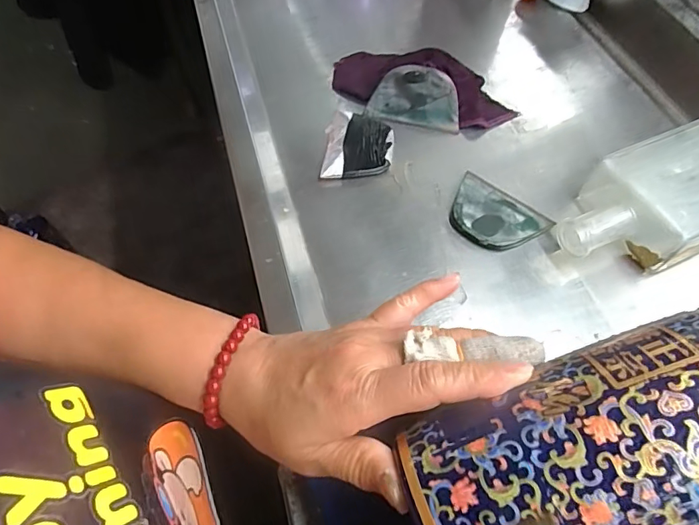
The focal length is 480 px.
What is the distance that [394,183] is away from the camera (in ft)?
1.388

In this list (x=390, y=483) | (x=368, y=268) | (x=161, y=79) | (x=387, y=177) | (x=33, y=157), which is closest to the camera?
(x=390, y=483)

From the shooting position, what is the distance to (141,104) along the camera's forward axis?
1.379 meters

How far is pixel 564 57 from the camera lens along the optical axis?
53.0cm

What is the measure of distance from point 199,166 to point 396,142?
84.0 centimetres

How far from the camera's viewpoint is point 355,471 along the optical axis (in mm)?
220

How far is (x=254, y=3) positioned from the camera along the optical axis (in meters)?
0.620

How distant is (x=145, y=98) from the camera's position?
1.373 m

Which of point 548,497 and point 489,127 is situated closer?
point 548,497

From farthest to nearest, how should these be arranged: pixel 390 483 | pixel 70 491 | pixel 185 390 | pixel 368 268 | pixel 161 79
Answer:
pixel 161 79 > pixel 368 268 > pixel 185 390 > pixel 390 483 > pixel 70 491

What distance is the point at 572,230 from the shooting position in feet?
1.188

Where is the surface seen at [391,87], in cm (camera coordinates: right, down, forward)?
(4.0, -16.7, 46.2)

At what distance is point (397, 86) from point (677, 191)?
252 mm

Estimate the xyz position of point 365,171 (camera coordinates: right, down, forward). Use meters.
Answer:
(0.014, -0.080, 0.425)

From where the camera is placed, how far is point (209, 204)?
1.149 meters

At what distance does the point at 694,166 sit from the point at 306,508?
375 millimetres

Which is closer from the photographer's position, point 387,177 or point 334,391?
point 334,391

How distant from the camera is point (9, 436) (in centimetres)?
17.4

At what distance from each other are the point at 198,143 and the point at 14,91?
791 millimetres

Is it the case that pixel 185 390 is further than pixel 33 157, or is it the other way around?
pixel 33 157

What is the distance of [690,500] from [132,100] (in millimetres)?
1499

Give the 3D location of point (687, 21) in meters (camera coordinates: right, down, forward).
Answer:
(0.343, -0.245, 0.491)

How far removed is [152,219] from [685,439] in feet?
3.819
